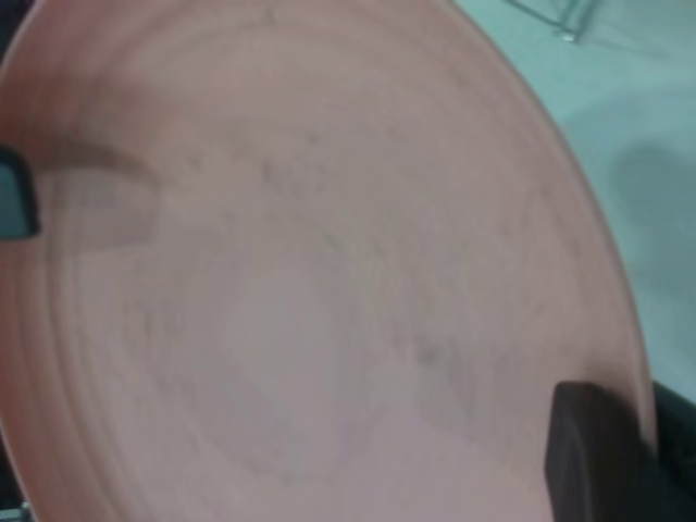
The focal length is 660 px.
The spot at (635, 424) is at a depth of 10.9 centimeters.
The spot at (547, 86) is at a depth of 30.0 centimeters.
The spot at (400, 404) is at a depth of 16.1 centimeters.
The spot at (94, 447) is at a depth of 21.3 centimeters.
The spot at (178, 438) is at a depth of 20.1 centimeters.
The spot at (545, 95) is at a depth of 30.1 centimeters.
